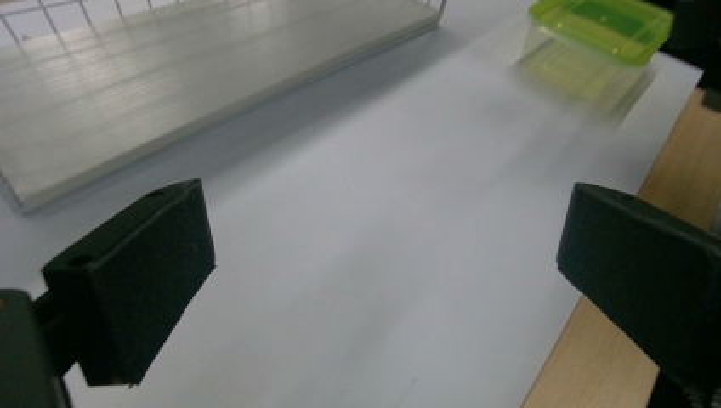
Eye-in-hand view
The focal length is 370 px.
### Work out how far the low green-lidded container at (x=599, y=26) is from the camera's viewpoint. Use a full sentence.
The estimated depth of the low green-lidded container at (x=599, y=26) from the camera is 15.3 in.

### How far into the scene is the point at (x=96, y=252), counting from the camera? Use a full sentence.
From where the picture was taken, the point at (x=96, y=252) is about 2.4 in away.

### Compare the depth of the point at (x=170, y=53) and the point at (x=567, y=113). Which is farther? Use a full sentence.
Of the pair the point at (x=170, y=53) and the point at (x=567, y=113), the one farther out is the point at (x=567, y=113).

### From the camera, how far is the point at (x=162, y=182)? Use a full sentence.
The distance from the camera to the point at (x=162, y=182) comes out to 9.0 in.

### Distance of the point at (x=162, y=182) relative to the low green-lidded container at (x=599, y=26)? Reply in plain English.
Straight-line distance, the low green-lidded container at (x=599, y=26) to the point at (x=162, y=182): 17.6 in.

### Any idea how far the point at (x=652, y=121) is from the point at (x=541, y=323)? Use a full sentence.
Measured point to point, the point at (x=652, y=121) and the point at (x=541, y=323) are 10.7 in apart.

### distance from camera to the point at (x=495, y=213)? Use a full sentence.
The camera sees the point at (x=495, y=213) at a depth of 9.9 in.

